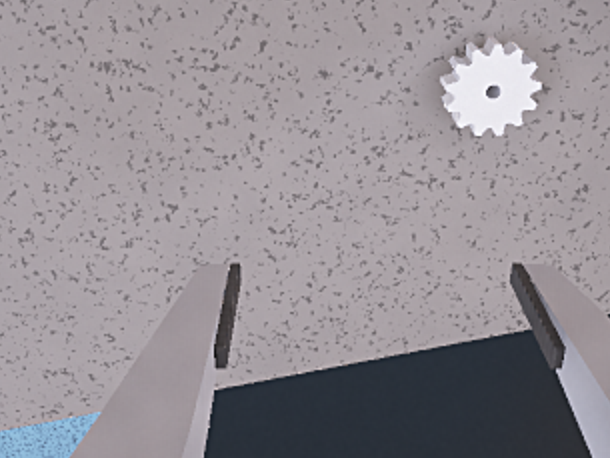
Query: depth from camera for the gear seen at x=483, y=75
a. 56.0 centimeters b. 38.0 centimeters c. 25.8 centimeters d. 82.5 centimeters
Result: c
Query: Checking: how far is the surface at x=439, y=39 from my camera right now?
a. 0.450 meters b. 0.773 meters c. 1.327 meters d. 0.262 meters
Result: d
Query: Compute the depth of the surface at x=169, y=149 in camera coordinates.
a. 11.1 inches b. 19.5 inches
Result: a
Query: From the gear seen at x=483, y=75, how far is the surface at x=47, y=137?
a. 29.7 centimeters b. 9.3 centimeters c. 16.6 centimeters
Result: c
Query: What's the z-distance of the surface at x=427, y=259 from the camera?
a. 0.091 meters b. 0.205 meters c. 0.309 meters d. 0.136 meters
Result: c
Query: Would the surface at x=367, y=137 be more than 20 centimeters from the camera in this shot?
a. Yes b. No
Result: a
